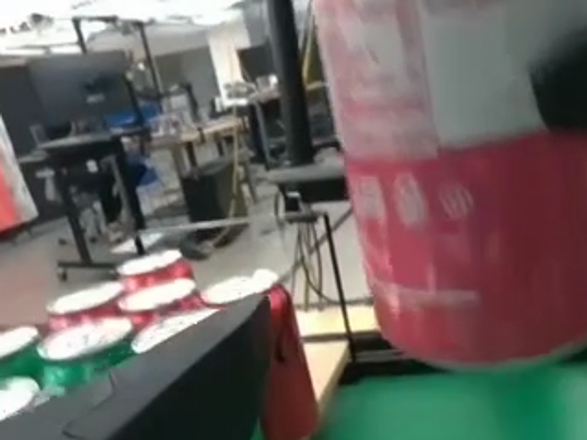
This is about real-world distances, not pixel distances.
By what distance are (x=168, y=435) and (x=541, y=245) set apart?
0.267ft

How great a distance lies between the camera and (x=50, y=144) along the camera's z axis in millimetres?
4070

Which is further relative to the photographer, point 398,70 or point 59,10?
point 59,10

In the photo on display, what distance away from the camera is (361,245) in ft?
0.470

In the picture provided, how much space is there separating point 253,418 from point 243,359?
1.3cm

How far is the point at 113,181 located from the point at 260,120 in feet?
4.173

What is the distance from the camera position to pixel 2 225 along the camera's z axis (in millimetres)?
5460

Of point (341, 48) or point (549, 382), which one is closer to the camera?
point (341, 48)

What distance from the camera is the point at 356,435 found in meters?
0.511

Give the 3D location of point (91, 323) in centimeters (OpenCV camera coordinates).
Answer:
(-13.1, 6.9, 42.8)

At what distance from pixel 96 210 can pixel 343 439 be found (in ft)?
15.025

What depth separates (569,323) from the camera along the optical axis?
0.121 m

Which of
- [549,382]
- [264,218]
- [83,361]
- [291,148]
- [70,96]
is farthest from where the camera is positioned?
[264,218]

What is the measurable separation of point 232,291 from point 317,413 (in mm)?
119

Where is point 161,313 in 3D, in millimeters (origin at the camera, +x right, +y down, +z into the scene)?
(-88, 65, 436)

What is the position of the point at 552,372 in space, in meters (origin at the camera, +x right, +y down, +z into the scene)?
(0.241, 0.143, 0.522)

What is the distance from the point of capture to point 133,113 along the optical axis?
14.183ft

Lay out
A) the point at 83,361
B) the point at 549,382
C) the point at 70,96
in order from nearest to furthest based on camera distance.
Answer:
the point at 83,361
the point at 549,382
the point at 70,96

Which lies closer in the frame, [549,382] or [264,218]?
[549,382]

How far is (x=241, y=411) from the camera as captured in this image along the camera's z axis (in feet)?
0.308

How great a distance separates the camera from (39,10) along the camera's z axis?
5145mm

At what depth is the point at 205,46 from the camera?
5.387 m

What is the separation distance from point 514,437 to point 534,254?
1.287ft
